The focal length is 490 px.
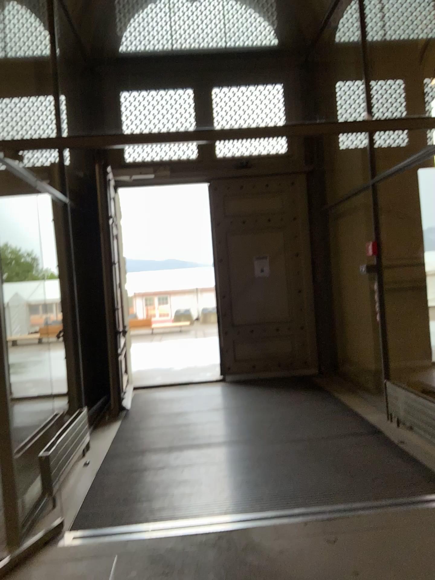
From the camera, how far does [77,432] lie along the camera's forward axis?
4.07 meters

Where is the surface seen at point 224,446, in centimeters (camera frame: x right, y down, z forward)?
(5, 138, 425)

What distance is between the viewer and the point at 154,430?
4.85 metres

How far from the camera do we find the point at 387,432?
4.24 m

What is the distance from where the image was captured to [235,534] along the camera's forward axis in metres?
2.74

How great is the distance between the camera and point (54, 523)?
307 centimetres

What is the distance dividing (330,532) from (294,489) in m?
0.60

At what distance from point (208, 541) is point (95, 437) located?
2.47 m

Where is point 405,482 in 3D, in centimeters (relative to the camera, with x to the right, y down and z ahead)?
(126, 131, 327)

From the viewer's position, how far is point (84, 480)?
3.75 meters

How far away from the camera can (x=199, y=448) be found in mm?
4227

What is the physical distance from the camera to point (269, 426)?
4727 mm

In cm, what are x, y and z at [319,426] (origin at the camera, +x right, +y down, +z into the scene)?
(96, 131, 462)

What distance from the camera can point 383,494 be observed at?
3111mm
